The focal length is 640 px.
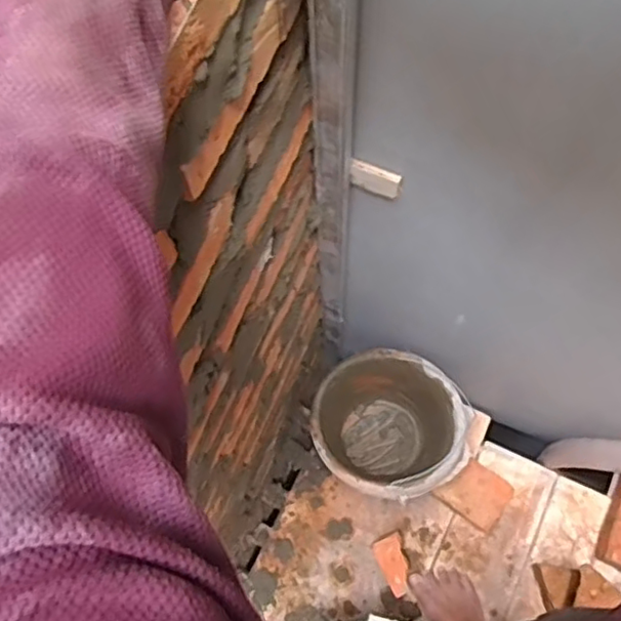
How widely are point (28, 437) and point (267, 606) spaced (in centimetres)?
119.0

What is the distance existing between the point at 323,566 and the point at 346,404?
1.005 feet

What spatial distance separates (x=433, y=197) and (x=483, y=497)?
27.93 inches

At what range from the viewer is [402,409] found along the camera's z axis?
49.58 inches

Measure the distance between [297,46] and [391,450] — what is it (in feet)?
2.920

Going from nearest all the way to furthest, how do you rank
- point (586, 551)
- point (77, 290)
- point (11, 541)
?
point (11, 541)
point (77, 290)
point (586, 551)

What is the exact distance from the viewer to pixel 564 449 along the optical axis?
1.194 metres

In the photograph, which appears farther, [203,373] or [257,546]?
[257,546]

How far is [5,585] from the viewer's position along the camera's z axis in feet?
0.394

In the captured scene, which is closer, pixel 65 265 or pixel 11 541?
pixel 11 541

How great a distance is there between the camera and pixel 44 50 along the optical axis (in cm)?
20.4

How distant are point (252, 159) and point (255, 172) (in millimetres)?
24

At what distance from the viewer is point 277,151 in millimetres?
548

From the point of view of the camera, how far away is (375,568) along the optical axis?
3.963 feet

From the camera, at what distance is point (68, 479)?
5.56 inches

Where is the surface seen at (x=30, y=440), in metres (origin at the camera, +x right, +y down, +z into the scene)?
(-0.060, 0.028, 0.137)

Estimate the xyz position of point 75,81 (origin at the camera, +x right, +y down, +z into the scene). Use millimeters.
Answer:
(-74, -72, 201)

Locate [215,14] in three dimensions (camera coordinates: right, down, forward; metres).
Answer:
(-0.052, -0.163, 0.356)

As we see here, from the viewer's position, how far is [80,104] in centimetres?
20.0

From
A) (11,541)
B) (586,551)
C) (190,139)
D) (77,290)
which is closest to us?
(11,541)

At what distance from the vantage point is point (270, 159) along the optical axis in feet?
1.758

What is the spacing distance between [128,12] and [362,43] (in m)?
0.319
